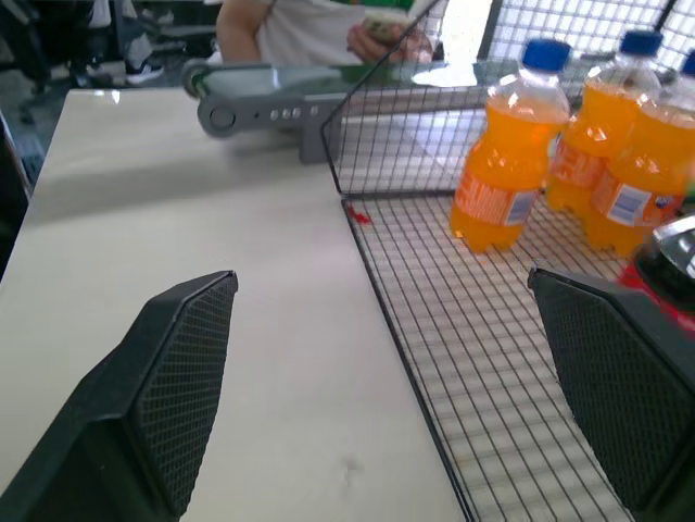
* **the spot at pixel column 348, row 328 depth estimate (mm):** 273
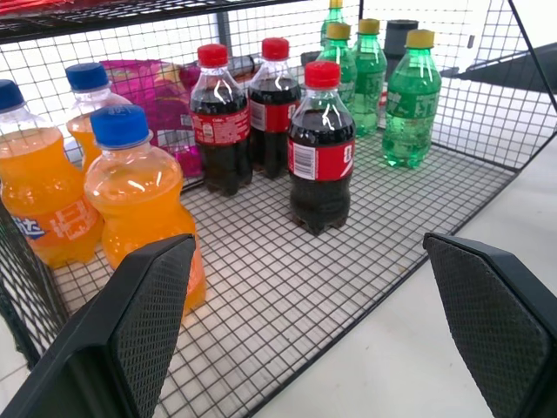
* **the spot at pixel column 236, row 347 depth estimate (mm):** 244
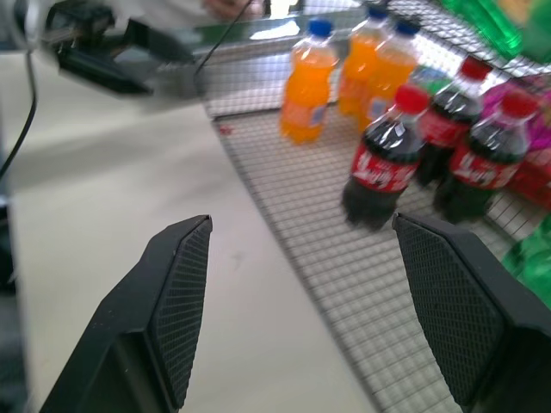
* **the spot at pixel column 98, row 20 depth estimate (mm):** 299
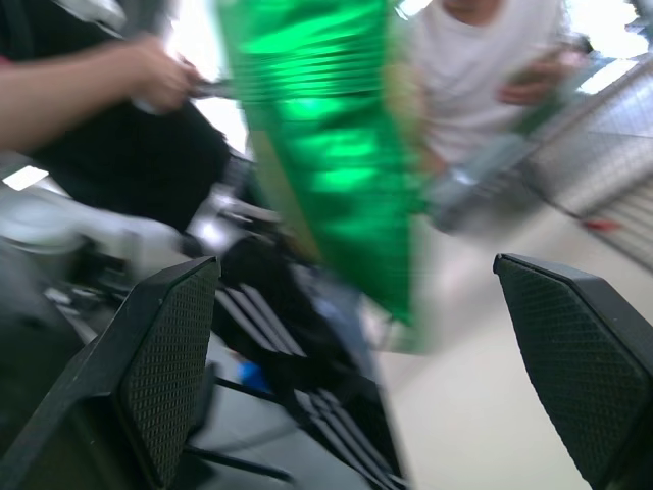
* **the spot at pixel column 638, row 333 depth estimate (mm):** 64
